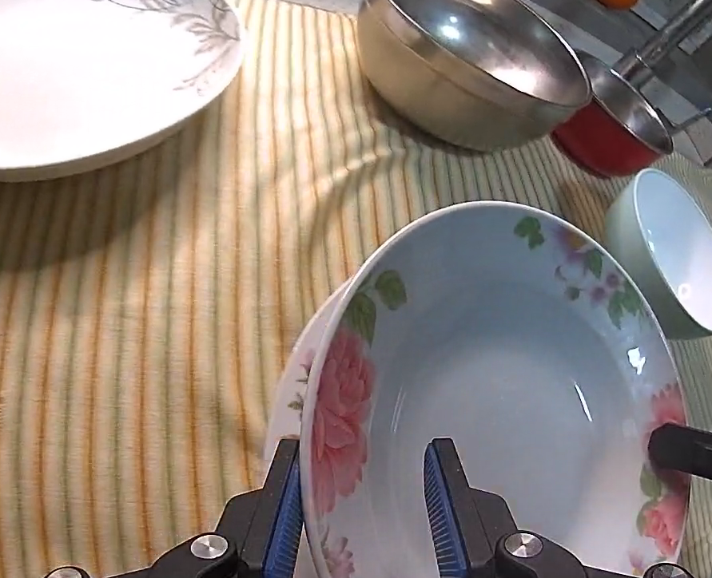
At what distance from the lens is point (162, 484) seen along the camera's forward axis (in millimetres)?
145

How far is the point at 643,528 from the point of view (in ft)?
0.531

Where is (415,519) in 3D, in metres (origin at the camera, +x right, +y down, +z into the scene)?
(0.018, 0.072, 0.141)

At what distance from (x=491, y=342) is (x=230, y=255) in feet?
0.351

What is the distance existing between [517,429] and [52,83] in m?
0.265

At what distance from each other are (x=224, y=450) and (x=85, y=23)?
24.3 centimetres

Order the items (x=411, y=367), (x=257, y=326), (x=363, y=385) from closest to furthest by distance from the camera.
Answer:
(x=363, y=385), (x=411, y=367), (x=257, y=326)

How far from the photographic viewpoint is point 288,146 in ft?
0.748

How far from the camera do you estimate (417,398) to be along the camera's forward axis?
157 mm

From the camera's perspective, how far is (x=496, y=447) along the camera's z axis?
0.169m

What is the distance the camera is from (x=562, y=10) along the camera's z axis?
47.4cm

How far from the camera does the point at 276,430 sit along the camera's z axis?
0.448 ft

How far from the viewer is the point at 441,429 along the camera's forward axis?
16.0 cm

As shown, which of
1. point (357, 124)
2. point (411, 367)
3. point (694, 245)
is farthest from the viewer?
point (694, 245)

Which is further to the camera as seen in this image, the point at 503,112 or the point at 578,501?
the point at 503,112

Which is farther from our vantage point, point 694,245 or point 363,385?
point 694,245

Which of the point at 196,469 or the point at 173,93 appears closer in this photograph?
the point at 196,469

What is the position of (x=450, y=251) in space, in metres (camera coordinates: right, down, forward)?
(0.031, -0.013, 0.160)

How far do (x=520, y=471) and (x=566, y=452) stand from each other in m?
0.026

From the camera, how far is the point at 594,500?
0.173 m

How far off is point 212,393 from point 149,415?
2.4 centimetres

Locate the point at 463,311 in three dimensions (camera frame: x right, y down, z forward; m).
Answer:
(0.038, 0.008, 0.171)

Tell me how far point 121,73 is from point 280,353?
0.547 feet
